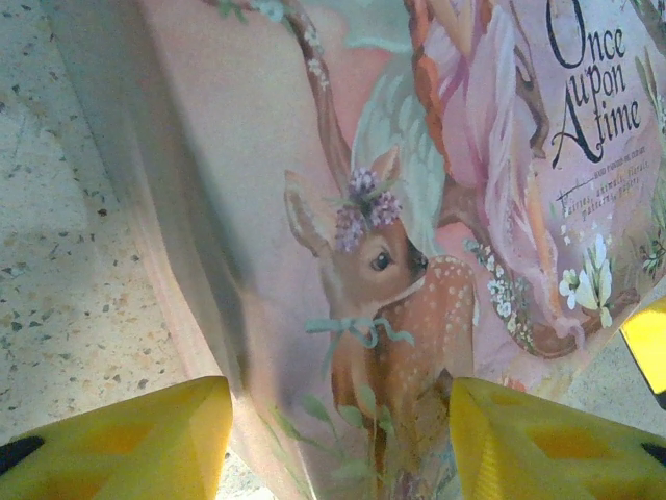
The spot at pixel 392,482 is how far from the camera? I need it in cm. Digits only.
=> 8.8
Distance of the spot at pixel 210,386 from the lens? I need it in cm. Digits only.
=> 8.3
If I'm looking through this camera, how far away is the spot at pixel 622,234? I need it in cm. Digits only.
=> 15.3
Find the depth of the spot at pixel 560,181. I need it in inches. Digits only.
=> 4.9
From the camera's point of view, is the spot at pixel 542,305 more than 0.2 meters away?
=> nope
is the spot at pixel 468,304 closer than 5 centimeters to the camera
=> nope
